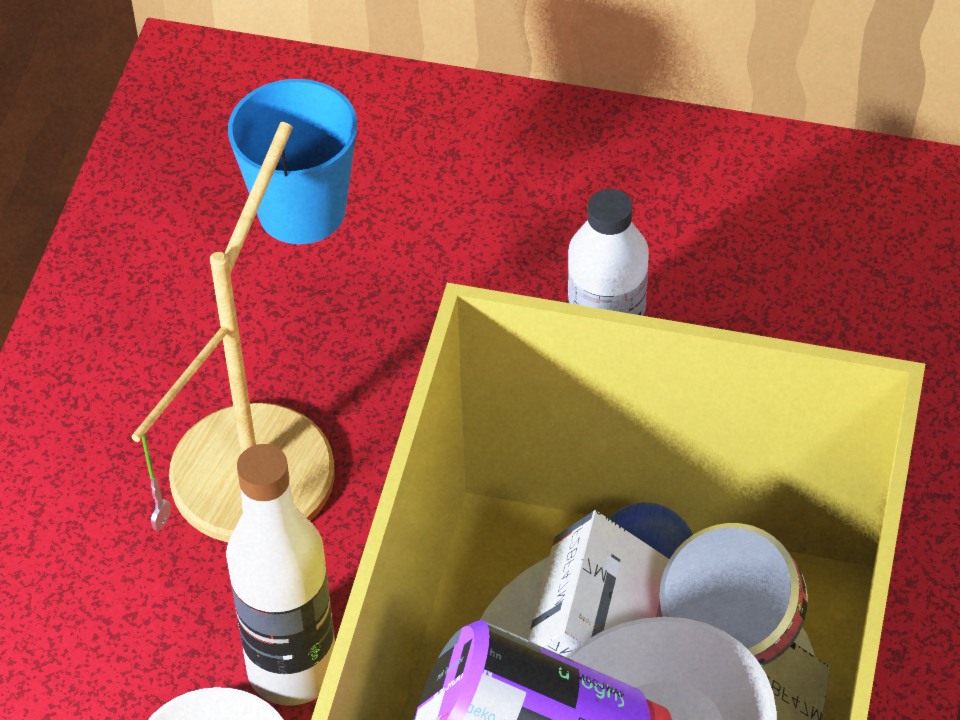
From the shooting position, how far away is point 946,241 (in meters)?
1.93

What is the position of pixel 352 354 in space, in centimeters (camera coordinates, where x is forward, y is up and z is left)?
(188.1, 0.4, 9.2)

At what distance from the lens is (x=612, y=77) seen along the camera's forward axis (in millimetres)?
2022

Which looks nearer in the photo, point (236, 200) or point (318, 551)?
point (318, 551)

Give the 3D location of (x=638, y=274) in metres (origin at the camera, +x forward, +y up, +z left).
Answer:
(1.784, 0.058, -0.108)

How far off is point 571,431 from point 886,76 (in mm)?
427

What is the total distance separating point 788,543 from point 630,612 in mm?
224

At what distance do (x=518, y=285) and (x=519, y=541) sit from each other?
0.745ft

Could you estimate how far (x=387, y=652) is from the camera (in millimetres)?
1602

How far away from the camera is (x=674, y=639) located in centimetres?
152.4

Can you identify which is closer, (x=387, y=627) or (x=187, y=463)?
(x=387, y=627)

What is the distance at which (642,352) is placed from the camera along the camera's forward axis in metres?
1.63

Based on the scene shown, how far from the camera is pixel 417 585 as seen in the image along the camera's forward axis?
1.67 m

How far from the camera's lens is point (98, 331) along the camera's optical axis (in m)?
1.90

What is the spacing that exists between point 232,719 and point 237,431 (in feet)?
0.75

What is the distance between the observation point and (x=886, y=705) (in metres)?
1.70

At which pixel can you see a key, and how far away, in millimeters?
(160, 507), 1668 millimeters

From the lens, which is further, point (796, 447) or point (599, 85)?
point (599, 85)

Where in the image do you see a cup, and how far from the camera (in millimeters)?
(308, 145), 1771 millimeters
